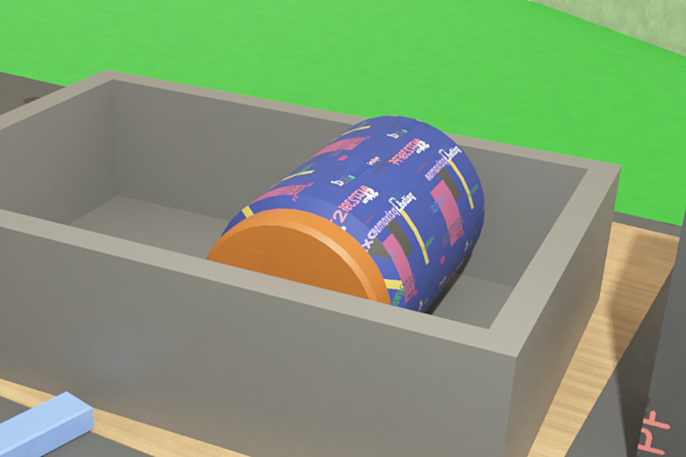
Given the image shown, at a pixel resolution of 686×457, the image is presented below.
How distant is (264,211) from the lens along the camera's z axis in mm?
441

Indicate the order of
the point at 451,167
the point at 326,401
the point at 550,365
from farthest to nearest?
the point at 451,167
the point at 550,365
the point at 326,401

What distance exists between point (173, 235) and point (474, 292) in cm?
17.0

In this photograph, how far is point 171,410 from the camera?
440 mm

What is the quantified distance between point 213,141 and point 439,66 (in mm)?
3492

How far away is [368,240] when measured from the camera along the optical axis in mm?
433

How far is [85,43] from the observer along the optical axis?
13.386 feet

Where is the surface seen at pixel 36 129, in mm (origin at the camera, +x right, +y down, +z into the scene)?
(-159, -51, 565)

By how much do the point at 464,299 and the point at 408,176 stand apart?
3.91 inches

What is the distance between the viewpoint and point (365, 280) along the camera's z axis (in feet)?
1.383

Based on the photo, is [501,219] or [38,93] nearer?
[501,219]

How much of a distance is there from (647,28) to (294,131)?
4.160 meters

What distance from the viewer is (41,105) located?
22.61 inches

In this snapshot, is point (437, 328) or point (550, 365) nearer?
point (437, 328)

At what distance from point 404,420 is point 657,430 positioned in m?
0.100

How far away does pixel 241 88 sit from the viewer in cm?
367.9

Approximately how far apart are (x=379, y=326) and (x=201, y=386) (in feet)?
0.282

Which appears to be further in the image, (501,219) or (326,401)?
(501,219)

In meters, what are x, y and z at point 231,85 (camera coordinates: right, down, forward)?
(-0.378, -0.487, 3.702)

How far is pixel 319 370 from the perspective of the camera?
0.403 meters

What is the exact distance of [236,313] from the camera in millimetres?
408

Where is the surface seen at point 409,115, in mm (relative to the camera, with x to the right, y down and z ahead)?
(213, -365, 3508)

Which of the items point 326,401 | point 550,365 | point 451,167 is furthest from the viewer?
point 451,167
